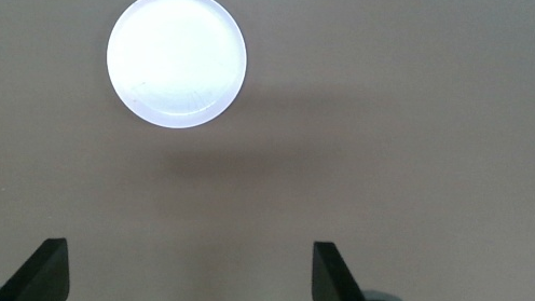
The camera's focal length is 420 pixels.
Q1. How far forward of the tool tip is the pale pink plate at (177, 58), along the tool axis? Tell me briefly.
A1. Looks like 41.7 cm.

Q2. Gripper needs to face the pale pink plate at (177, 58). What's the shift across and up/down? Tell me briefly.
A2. Just 4.5 cm to the left and 6.8 cm up.

